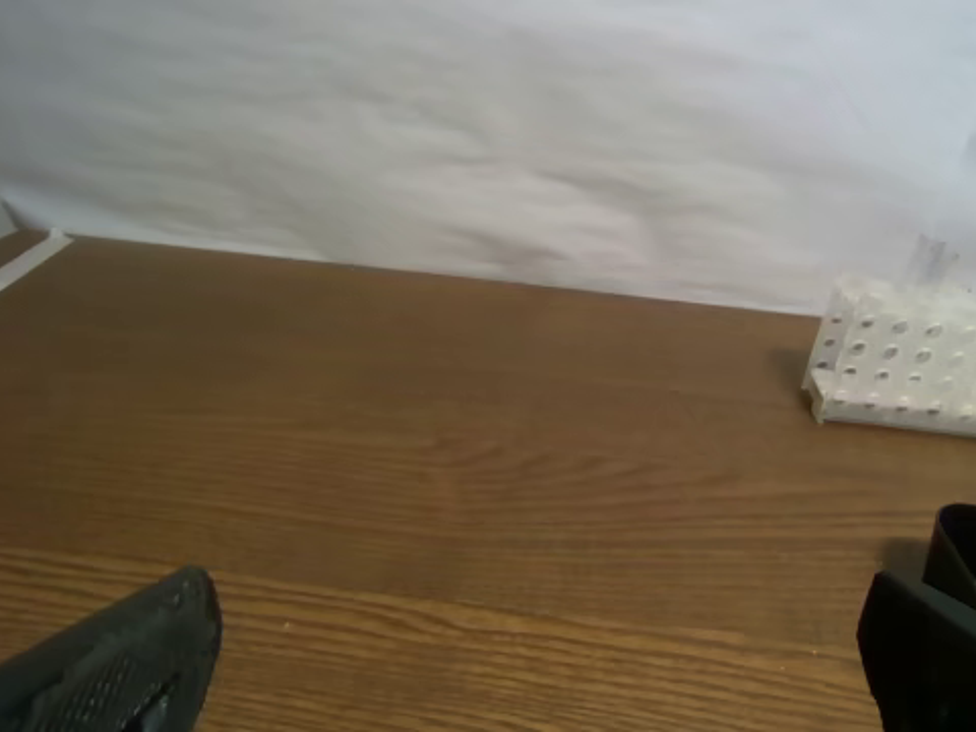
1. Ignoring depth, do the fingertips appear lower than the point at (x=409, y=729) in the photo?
no
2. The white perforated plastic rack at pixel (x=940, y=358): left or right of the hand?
right
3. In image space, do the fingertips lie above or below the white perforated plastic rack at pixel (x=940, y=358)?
below
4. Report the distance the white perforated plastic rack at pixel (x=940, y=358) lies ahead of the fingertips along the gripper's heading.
0.337 metres
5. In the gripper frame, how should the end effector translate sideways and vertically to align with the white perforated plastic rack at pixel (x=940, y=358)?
right: 0.247 metres, down: 0.115 metres
